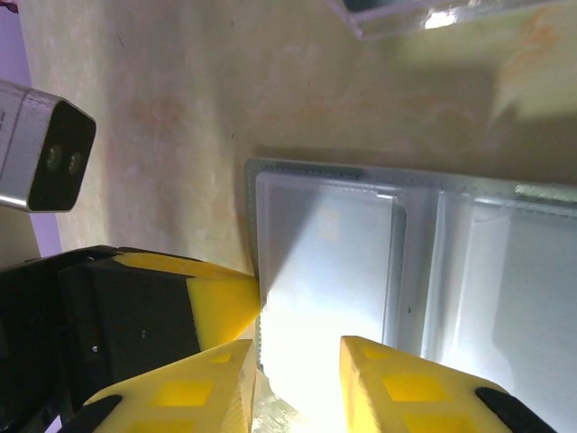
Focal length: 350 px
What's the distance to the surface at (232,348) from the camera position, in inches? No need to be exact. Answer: About 3 inches.
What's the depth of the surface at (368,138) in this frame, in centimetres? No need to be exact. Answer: About 11 centimetres.
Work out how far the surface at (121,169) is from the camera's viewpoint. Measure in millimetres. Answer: About 273 millimetres.
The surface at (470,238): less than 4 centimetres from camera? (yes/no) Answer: No.
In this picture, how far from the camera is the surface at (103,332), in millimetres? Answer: About 126 millimetres.
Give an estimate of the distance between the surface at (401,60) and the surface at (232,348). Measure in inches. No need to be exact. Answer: About 4 inches.
